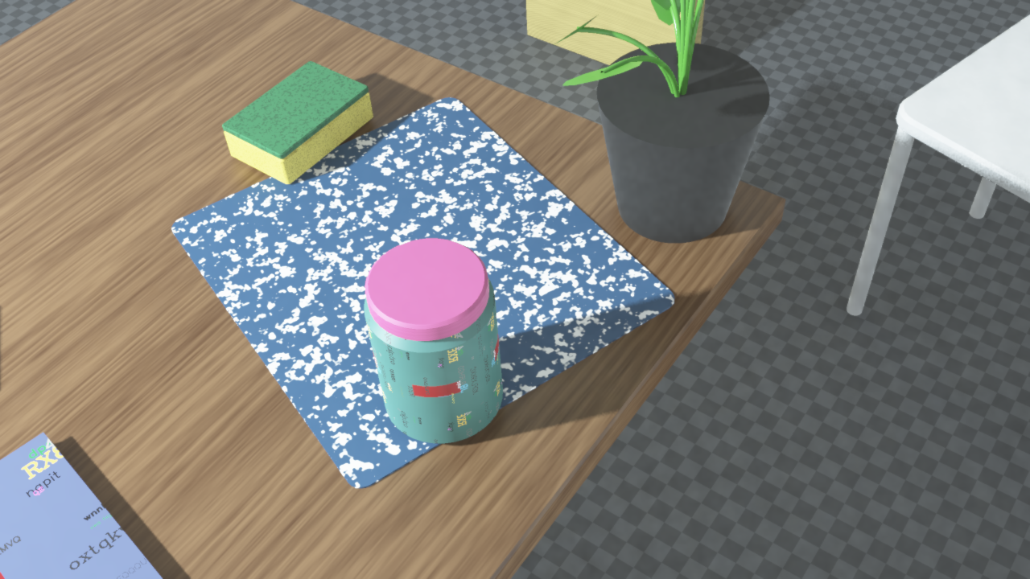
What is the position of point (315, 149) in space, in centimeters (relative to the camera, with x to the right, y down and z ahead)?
(-16.9, -11.9, 90.7)

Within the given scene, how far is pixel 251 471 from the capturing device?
28.03 inches

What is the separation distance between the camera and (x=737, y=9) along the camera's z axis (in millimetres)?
2630

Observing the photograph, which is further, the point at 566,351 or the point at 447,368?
the point at 566,351

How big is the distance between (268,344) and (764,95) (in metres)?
0.406

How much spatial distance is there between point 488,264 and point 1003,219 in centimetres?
161.8

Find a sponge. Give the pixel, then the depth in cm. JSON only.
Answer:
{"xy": [298, 121], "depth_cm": 90.2}

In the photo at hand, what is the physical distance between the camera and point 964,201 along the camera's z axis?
7.034 ft

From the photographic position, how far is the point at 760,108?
30.20 inches

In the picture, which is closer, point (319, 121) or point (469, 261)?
point (469, 261)

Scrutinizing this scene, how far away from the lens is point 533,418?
2.399 feet

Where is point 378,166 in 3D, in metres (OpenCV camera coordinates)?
(-0.117, -0.105, 0.912)

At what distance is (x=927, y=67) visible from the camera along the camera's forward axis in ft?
8.014

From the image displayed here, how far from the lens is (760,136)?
2305 millimetres

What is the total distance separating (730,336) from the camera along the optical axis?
1.936 metres

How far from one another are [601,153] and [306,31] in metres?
0.343

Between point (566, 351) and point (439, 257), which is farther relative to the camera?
point (566, 351)

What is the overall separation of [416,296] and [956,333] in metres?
1.536
